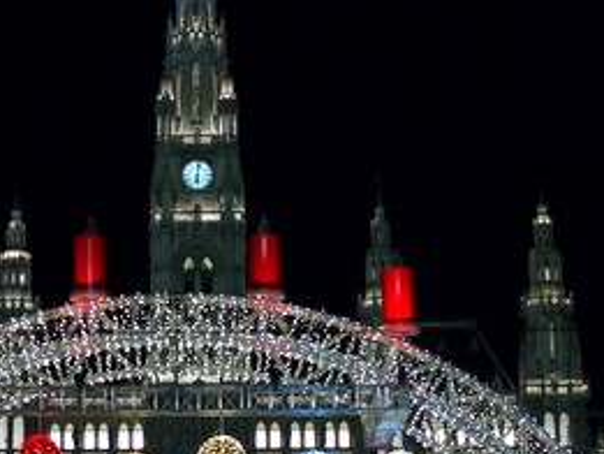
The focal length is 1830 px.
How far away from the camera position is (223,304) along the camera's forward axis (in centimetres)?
2657

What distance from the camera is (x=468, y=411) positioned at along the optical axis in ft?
86.7

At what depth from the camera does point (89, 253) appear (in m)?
55.3

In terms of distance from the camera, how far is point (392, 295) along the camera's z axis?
147 ft

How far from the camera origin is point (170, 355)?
27.3 meters

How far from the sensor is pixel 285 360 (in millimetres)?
29998

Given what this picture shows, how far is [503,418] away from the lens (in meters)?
26.6

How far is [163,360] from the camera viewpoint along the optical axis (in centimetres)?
2872

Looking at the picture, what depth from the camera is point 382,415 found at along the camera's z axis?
92.7 ft

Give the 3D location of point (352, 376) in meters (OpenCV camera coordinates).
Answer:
(0.73, 2.15, 26.50)
